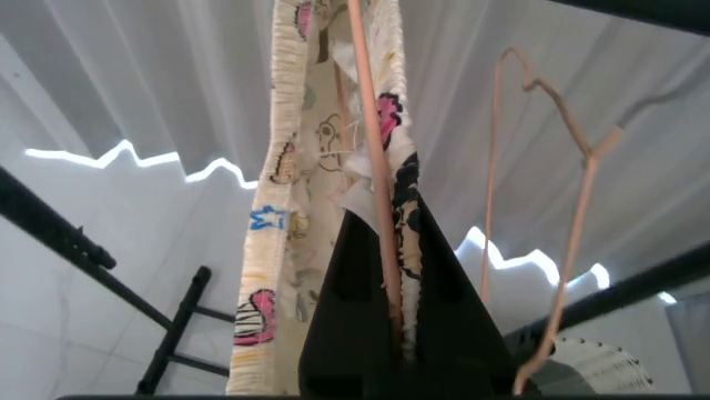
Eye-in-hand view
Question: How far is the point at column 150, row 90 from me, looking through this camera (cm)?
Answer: Estimated at 98.3 cm.

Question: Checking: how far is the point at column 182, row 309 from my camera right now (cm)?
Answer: The depth is 106.2 cm.

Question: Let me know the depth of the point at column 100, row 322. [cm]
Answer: Roughly 103.6 cm.

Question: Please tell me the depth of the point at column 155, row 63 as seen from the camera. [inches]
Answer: It's 35.7 in away.

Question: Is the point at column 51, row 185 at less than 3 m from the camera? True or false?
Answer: true

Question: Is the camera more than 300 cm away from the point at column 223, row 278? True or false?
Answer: false

